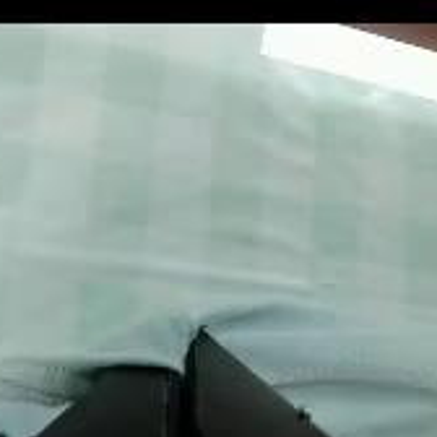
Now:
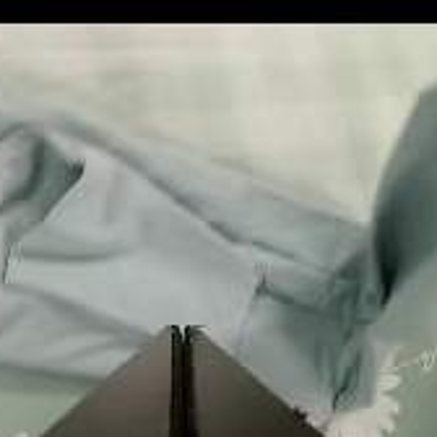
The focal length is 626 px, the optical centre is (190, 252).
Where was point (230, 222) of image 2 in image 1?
out of view
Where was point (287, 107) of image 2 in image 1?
out of view
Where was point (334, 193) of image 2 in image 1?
out of view
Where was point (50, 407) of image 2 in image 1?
out of view
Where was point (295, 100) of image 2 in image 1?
out of view
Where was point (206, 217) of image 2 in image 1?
out of view
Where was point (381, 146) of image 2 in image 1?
out of view
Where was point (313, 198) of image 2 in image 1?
out of view
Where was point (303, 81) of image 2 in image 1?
out of view
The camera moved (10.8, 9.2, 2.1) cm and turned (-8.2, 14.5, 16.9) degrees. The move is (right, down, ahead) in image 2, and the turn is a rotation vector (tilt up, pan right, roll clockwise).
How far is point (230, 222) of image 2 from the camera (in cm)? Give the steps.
In image 1: out of view, so can't triangulate
Depth ≈ 49.4 cm
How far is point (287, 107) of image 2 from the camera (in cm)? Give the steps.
In image 1: out of view, so can't triangulate
Depth ≈ 54.5 cm
